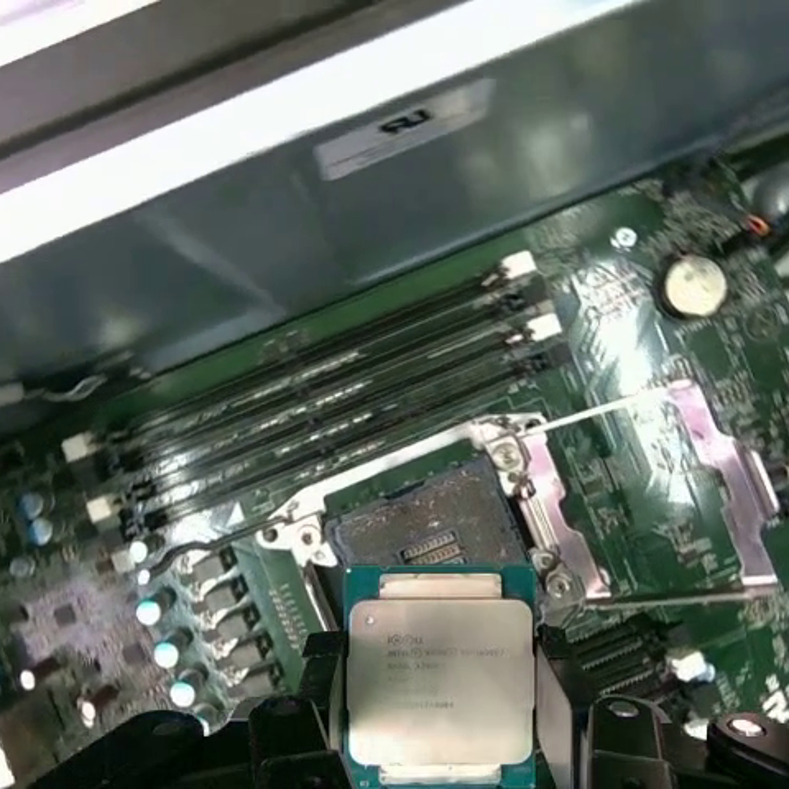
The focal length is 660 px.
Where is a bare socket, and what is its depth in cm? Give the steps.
Position in the image: (419, 526)
Edges: (346, 567), (509, 505)
Span in pixels = √((509 − 346)² + (567 − 505)²) = 174 px
Actual span ≈ 5.7 cm
Depth = focal length × actual span / span in pixels = 660 × 5.7 / 174 = 21.6 cm
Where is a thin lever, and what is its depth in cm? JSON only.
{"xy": [582, 416], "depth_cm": 21.7}
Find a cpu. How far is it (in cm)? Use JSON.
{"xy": [441, 666], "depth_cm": 14.9}
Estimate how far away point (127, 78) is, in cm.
6.6
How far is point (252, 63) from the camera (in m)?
0.067
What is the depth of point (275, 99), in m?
0.067
